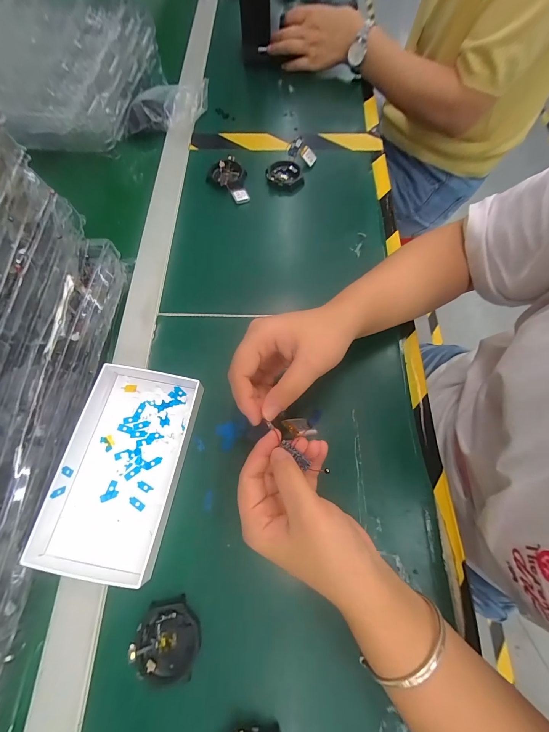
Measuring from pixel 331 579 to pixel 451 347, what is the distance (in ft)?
1.417

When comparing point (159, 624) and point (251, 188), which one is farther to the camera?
point (251, 188)

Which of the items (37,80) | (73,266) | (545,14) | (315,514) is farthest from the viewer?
(37,80)

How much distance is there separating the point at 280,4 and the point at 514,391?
0.880m

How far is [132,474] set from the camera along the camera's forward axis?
0.284 meters

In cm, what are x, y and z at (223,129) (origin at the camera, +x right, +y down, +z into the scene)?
(-8.3, -38.7, 48.9)

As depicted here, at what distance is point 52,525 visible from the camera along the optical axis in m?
0.264

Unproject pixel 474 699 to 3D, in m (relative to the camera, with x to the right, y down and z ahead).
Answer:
(0.121, 0.202, 0.181)

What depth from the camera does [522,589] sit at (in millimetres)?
222

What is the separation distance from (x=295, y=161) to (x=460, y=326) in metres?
0.487

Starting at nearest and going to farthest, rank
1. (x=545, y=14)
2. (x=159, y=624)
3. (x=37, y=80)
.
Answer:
(x=159, y=624) → (x=545, y=14) → (x=37, y=80)

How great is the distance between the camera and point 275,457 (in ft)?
0.721

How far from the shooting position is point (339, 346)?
237 millimetres

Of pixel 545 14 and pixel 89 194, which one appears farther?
pixel 89 194

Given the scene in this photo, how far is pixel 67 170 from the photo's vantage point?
494mm

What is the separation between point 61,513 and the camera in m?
0.270

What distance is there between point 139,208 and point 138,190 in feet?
0.149

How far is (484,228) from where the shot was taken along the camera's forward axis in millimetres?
281

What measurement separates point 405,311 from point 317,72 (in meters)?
0.529

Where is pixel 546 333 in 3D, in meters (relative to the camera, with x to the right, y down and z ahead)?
(0.202, -0.024, 0.222)

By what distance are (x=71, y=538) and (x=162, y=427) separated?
0.381 feet

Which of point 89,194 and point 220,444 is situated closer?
point 220,444

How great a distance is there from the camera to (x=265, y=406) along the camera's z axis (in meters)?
0.221
